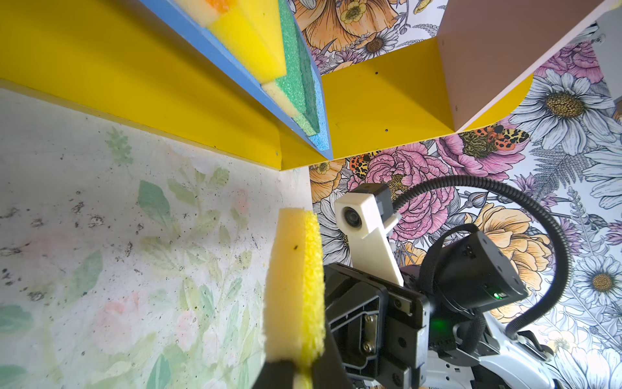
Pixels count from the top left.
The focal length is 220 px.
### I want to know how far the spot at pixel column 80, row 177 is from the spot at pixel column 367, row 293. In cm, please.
It comes to 24.9 centimeters.

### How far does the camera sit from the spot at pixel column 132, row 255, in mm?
208 millimeters from the camera.

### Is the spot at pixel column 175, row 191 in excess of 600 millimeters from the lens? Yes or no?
no

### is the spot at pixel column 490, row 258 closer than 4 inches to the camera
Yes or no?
no

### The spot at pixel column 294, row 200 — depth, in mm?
About 642 millimeters from the camera.

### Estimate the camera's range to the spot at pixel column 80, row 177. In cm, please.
17.9 centimeters or so.

